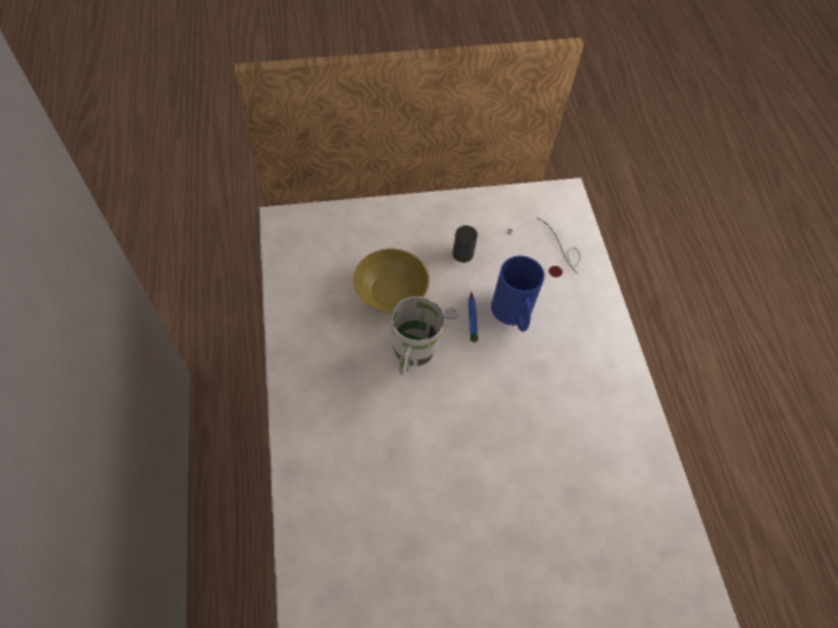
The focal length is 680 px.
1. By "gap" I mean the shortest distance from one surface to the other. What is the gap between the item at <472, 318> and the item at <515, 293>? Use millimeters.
26mm
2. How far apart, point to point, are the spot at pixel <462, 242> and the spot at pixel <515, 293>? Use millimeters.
149mm
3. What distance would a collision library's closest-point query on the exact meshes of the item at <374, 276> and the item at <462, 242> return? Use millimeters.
68mm
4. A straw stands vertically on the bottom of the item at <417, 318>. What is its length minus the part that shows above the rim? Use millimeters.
88mm
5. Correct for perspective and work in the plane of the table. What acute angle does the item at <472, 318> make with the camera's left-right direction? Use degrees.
89 deg
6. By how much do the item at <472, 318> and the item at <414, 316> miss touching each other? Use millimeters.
55mm
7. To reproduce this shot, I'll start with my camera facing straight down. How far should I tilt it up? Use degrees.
31 deg
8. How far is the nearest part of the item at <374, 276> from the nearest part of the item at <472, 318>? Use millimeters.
74mm
